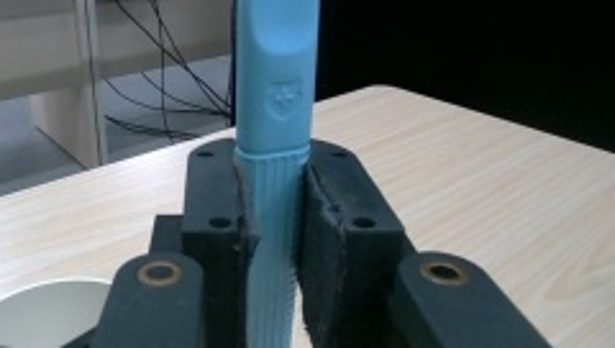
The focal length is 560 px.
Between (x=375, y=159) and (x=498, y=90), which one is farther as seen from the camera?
(x=498, y=90)

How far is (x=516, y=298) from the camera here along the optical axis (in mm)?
379

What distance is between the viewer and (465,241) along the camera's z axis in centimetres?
43.2

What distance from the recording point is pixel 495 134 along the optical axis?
0.623m

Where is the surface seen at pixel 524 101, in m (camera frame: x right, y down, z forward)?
(0.415, -0.144, 1.151)

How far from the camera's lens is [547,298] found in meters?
0.382

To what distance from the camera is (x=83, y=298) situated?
21.1 centimetres

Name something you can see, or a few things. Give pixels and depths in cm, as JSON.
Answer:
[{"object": "ribbed handle", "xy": [270, 211], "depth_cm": 9.5}]

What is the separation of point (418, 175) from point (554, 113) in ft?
2.280

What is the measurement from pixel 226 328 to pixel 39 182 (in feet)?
6.167

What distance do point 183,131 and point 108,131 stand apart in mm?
278

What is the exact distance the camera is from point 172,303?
0.064 m

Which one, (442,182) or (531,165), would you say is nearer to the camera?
(442,182)

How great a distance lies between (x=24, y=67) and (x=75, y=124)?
0.323 m

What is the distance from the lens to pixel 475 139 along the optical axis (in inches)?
23.85

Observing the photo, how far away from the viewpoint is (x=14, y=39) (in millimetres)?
1435

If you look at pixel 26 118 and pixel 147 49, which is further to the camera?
pixel 26 118

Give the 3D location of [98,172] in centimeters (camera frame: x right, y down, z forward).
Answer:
(-19.0, -0.1, 48.6)
